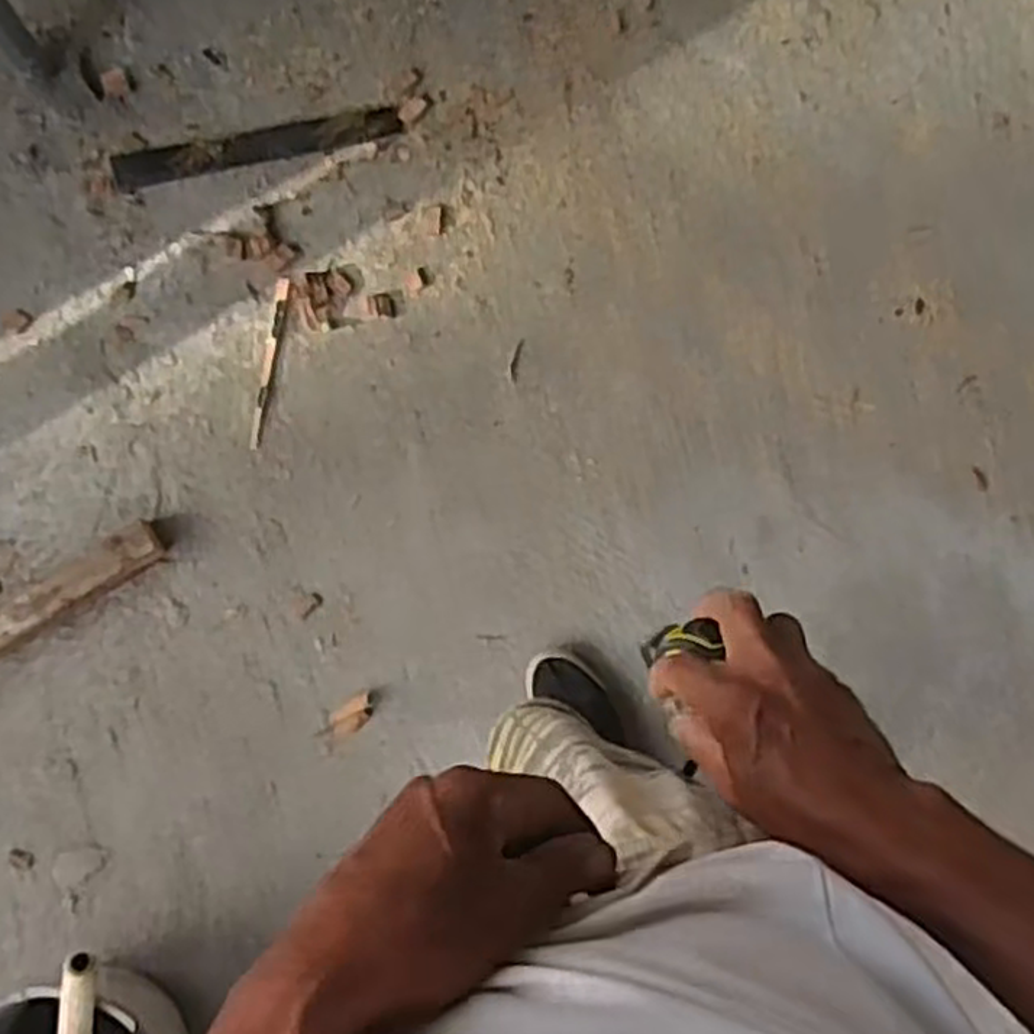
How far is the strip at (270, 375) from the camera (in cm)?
136.3
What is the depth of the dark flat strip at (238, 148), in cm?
141.1
